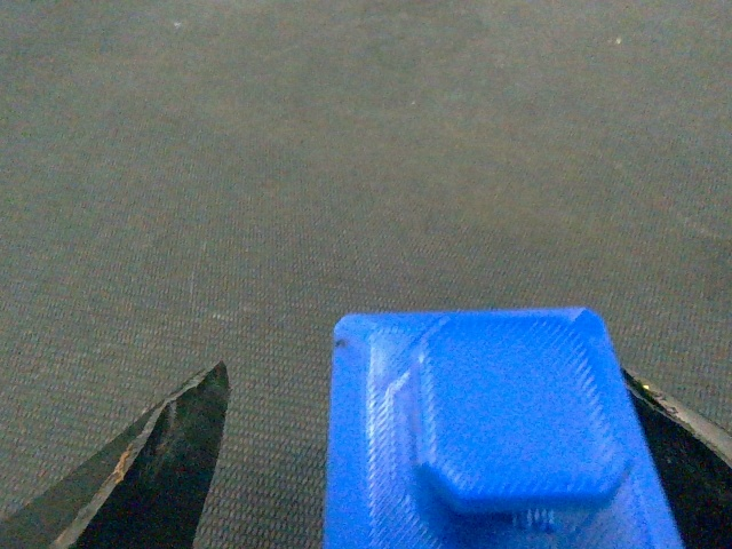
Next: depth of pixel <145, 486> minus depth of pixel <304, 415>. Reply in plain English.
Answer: -6.9 cm.
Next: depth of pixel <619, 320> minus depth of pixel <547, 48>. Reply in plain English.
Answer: -11.8 cm.
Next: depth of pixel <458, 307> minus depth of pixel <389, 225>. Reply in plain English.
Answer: -2.5 cm.
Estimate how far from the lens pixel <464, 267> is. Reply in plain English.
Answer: It's roughly 17.3 cm from the lens.
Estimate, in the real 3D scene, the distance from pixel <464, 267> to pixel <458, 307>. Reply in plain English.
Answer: Roughly 1.8 cm.
